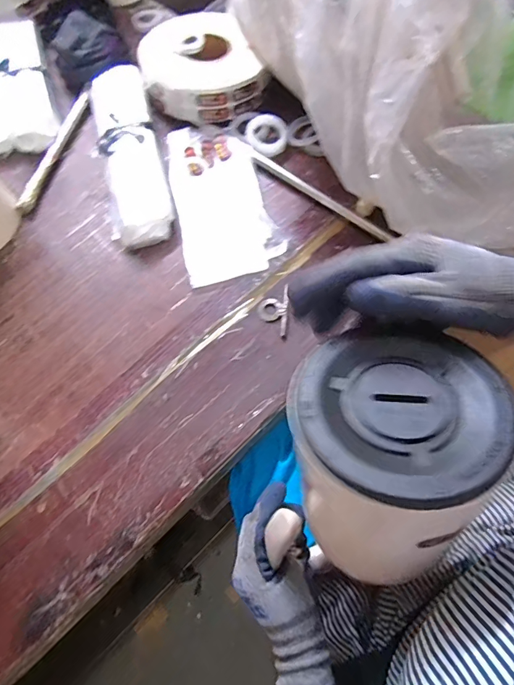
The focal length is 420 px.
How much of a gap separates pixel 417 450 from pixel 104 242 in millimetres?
504

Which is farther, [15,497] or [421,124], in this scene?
[15,497]

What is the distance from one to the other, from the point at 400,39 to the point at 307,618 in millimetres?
497

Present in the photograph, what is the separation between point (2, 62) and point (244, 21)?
0.411 meters

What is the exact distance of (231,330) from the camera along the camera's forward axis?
1.726ft

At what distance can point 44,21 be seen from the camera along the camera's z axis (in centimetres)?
75.8

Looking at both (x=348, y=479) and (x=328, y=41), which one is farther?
(x=328, y=41)

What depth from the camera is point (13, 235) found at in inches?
24.14

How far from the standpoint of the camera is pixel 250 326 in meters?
0.525

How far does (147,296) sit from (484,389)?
16.35 inches

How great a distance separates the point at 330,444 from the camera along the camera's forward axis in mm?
252

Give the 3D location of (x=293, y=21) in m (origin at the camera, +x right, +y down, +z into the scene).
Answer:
(0.038, -0.334, 0.442)

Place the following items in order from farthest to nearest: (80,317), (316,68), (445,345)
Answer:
(80,317) → (316,68) → (445,345)

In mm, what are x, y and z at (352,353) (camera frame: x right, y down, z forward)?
(67, 8, 298)

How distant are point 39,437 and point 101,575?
16.8 cm

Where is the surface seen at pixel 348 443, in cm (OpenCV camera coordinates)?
(5.5, 6.0, 25.2)

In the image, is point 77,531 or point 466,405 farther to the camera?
point 77,531

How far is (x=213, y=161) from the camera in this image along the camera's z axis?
0.629 metres

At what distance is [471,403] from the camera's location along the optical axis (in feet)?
0.855

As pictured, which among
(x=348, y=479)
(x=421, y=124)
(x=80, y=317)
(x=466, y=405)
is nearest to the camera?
(x=348, y=479)

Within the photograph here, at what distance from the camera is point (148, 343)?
0.528 metres

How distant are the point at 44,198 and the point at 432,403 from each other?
0.616m

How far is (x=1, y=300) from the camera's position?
0.579 metres
